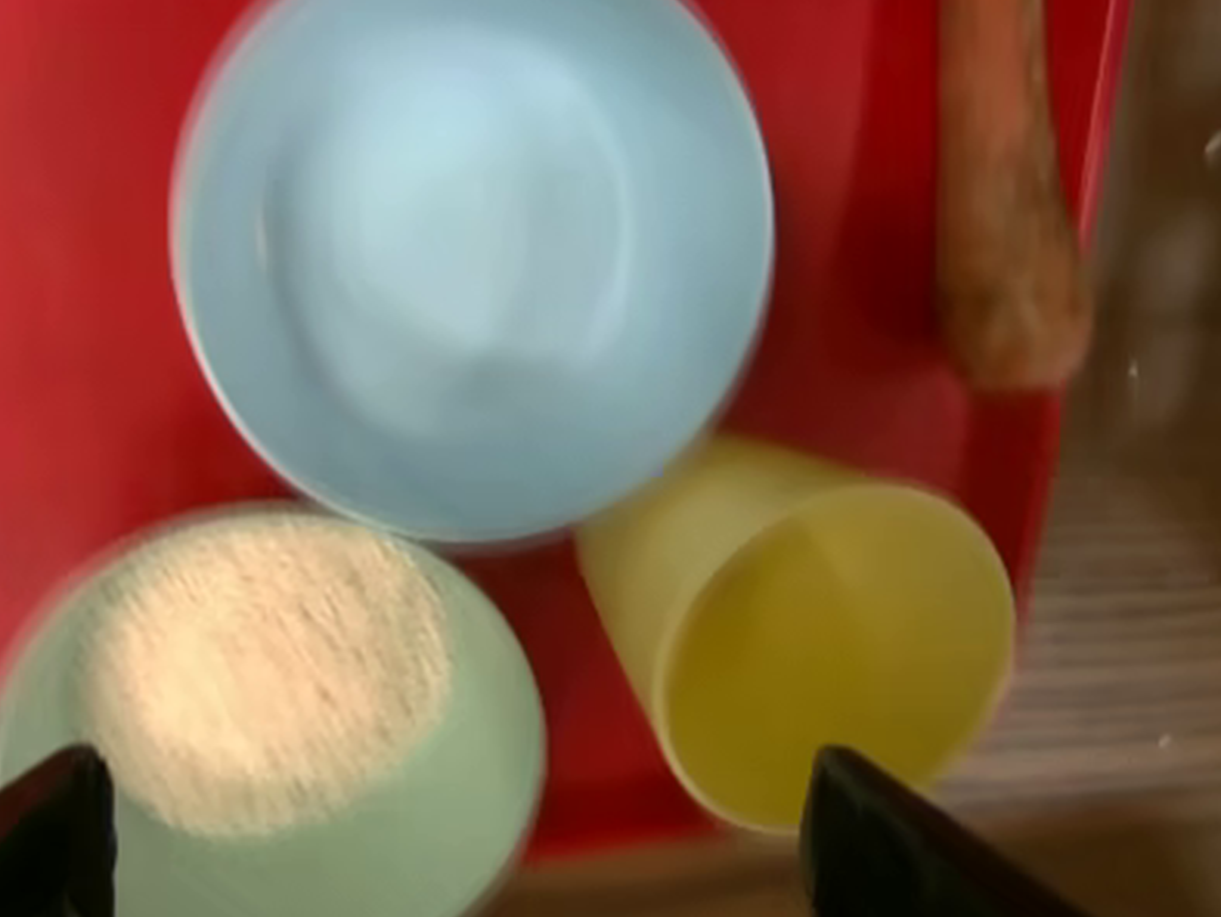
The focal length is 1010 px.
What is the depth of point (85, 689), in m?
0.243
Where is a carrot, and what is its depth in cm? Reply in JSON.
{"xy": [1011, 258], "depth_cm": 23.8}
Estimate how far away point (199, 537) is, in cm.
24.1
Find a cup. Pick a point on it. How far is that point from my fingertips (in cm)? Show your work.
Where the fingertips would meet: at (456, 799), depth ≈ 9.5 cm
Cup: at (797, 580), depth ≈ 22.1 cm
Ahead = object depth - fingertip depth = 22.1 - 9.5 = 12.6 cm
Right of the fingertips ≈ 7.4 cm
Down from the fingertips ≈ -0.4 cm
Total distance = √(ahead² + right² + down²) = √(12.6² + 7.4² + (-0.4)²) = 14.6 cm
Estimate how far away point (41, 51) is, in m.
0.212
